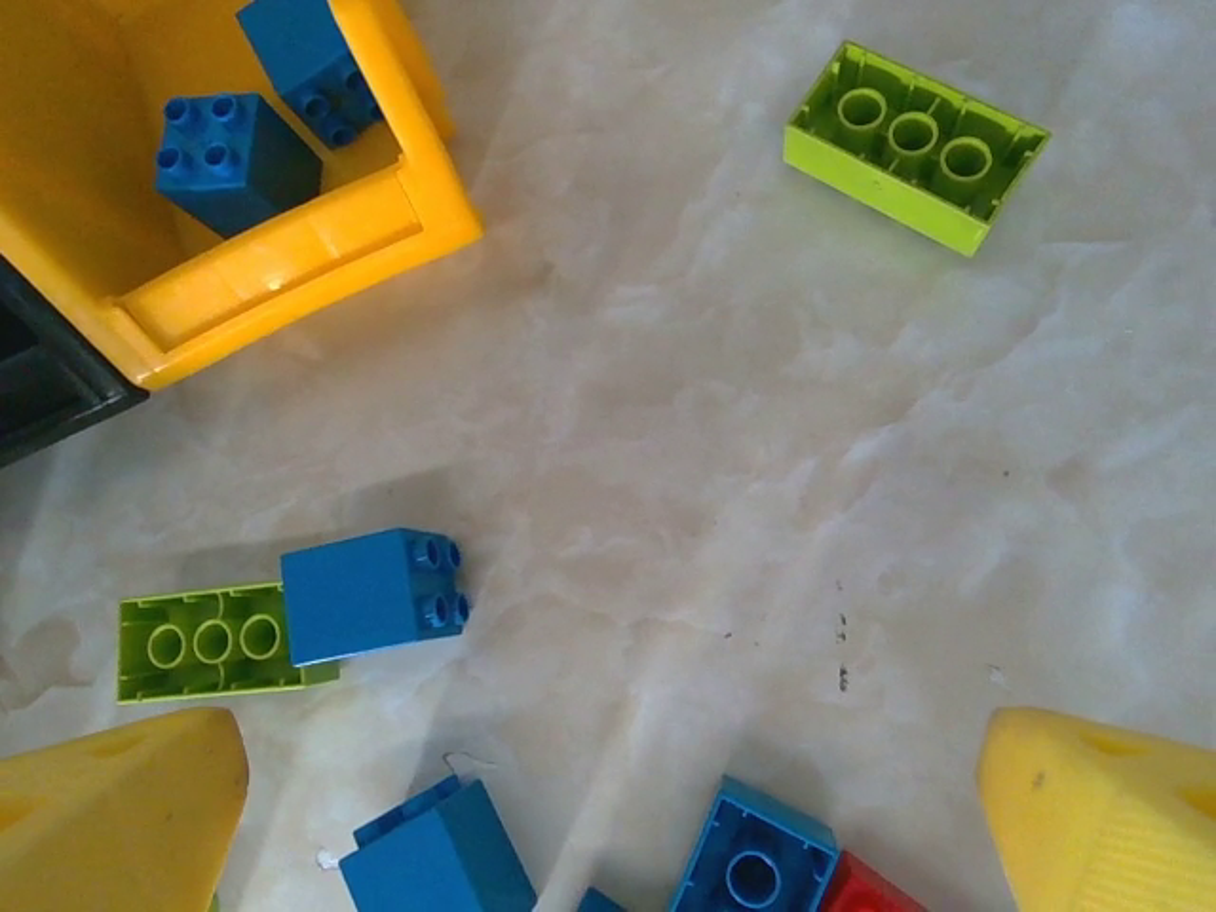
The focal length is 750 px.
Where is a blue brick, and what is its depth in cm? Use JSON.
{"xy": [234, 166], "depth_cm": 22.3}
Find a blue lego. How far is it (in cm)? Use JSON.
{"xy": [437, 854], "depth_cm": 19.0}
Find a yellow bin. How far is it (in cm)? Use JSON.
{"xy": [166, 295], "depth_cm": 21.7}
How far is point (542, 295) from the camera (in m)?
0.244
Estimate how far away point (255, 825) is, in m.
0.233
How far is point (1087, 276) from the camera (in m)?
0.213
